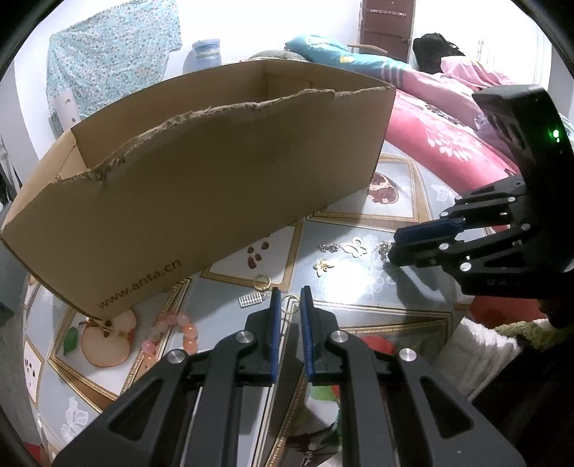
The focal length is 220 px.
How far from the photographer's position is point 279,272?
15.7 centimetres

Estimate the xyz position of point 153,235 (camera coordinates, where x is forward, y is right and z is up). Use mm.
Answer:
(109, -76, 4)

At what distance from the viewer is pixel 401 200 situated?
209 mm

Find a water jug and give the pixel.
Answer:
[206, 54]

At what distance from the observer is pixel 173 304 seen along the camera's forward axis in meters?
0.139

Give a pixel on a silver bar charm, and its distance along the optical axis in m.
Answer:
(249, 298), 0.144 m

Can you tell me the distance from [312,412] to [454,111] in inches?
28.25

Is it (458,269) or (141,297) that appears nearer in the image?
(458,269)

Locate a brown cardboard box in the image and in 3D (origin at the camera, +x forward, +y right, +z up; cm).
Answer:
(200, 194), at (11.2, -4.7, 2.6)

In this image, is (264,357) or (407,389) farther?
(264,357)

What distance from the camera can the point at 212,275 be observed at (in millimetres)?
154

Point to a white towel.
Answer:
(477, 356)

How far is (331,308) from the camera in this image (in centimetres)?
14.1

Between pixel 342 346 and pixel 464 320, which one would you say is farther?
pixel 464 320

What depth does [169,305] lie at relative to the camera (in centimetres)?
13.8

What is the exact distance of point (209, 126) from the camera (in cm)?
8.7

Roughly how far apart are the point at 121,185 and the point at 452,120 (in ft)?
2.062

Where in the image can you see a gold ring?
[289, 304]

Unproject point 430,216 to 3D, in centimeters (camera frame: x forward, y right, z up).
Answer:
(19.6, 15.1, 2.7)

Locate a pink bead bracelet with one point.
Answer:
(175, 330)

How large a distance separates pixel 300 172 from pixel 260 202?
0.034 m

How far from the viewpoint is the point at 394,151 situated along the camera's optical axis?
0.273 meters

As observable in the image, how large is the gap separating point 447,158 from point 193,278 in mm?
352
